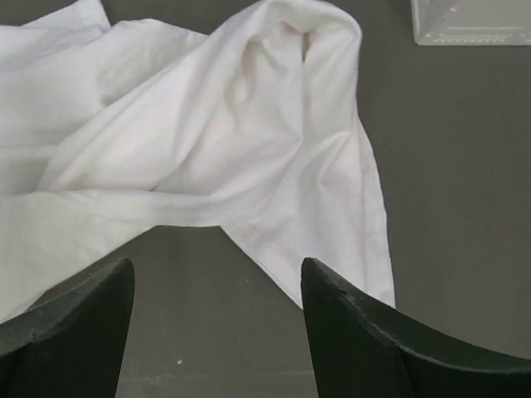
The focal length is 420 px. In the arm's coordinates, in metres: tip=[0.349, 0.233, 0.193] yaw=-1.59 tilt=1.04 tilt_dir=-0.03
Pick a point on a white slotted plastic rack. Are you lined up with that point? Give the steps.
White slotted plastic rack: at (464, 2)
Going straight down, the gripper lands at: (214, 274)
Gap right in the image ≈ 0.176 m
Gap up in the image ≈ 0.191 m
Image right, in the arm's axes = (cos(yaw), sin(yaw)) = (cos(-1.59), sin(-1.59)) = (-0.019, -1.000)
Image up, in the arm's axes = (-sin(yaw), cos(yaw)) = (1.000, -0.019)
Move = gap right * image right + gap up * image up = 0.176 * (-0.019, -1.000) + 0.191 * (1.000, -0.019) = (0.188, -0.180) m
New position = tip + move = (0.349, 0.233) + (0.188, -0.180) = (0.537, 0.053) m
Length of the move = sqrt(0.188^2 + (-0.180)^2) = 0.260 m
Lined up (within 0.02 m)? 0.260 >= 0.02, so no
